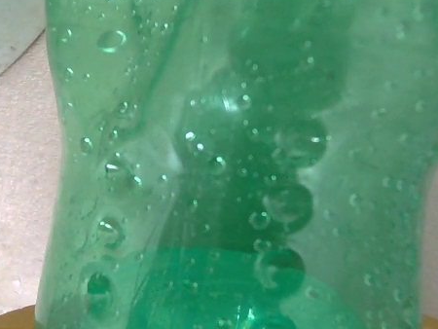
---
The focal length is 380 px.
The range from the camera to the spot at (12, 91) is 4.2 inches.
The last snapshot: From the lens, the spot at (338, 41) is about 3.2 inches away.
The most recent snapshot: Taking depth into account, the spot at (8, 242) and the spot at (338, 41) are 4.2 inches apart.
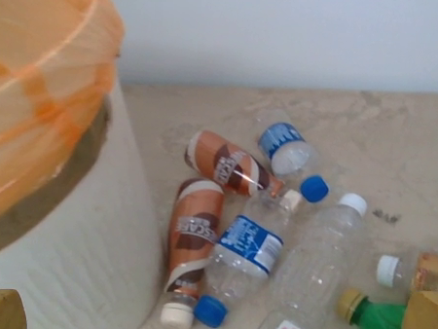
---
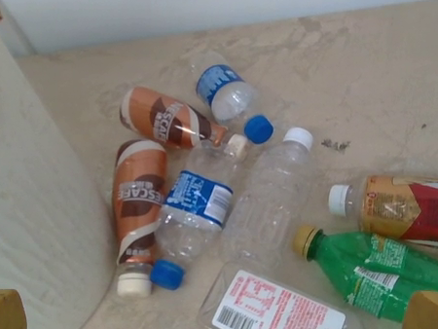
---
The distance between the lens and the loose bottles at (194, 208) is 15.2 inches.
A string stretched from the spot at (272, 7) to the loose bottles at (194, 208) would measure 15.5 inches.
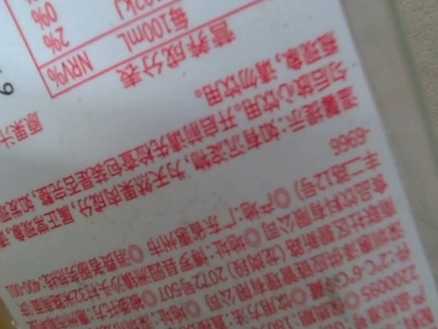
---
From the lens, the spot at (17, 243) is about 2.6 inches away.
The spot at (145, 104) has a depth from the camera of 2.3 inches.
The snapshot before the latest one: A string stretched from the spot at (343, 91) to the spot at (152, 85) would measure 10.9 inches.
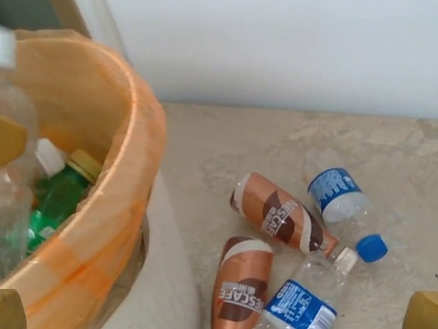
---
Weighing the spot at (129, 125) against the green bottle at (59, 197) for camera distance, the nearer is the spot at (129, 125).
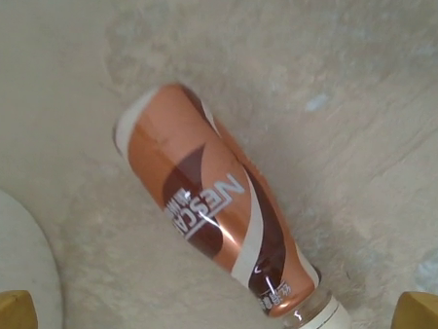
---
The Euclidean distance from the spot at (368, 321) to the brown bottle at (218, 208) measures 4.2 inches.
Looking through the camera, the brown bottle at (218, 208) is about 7.6 inches away.
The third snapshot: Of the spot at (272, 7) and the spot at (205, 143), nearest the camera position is the spot at (205, 143).
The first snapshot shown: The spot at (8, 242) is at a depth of 4.5 inches.
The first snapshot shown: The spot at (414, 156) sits 3.4 inches from the camera.
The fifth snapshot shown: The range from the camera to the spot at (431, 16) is 19.5 inches.
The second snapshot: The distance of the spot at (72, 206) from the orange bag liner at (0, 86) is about 3.6 inches.
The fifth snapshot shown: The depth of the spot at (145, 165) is 8.0 inches.
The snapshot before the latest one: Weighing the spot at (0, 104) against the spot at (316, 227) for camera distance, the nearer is the spot at (0, 104).
